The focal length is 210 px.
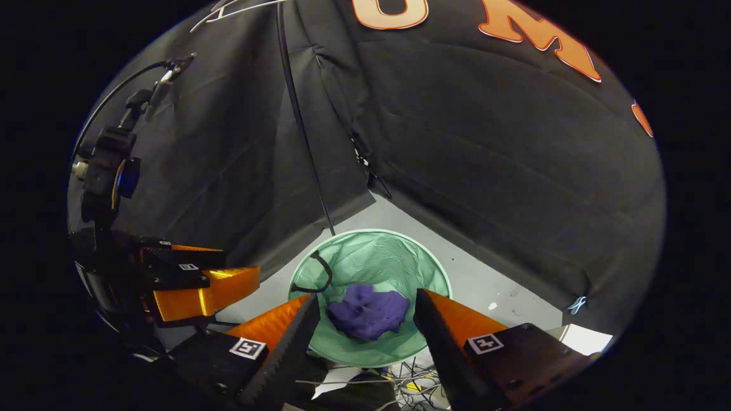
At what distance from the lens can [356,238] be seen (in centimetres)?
49.4

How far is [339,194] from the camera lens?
39.01 inches

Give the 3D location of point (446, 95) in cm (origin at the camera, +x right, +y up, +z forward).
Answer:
(23.3, 35.6, 46.6)

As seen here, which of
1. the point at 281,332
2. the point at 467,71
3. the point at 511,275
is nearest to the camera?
the point at 281,332

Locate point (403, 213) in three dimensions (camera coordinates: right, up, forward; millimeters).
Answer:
(185, -45, 976)

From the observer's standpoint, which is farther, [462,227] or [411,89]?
[462,227]

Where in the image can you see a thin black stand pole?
(301,126)

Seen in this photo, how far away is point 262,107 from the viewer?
686 millimetres

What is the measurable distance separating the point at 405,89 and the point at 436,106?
0.392 feet

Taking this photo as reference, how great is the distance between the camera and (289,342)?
0.254 ft

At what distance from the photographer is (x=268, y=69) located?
590mm

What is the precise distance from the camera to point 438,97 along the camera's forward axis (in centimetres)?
48.9

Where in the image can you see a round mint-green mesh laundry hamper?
(367, 251)

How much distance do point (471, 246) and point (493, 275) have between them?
0.186 meters

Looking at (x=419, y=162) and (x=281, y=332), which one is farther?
(x=419, y=162)

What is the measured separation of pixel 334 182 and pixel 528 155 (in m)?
0.811

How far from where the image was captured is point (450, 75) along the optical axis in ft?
1.346

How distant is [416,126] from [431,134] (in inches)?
2.34

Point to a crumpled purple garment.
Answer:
(369, 316)

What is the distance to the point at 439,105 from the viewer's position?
505mm

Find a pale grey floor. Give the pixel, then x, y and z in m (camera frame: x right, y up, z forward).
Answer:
(494, 282), at (0.559, -0.371, 0.685)
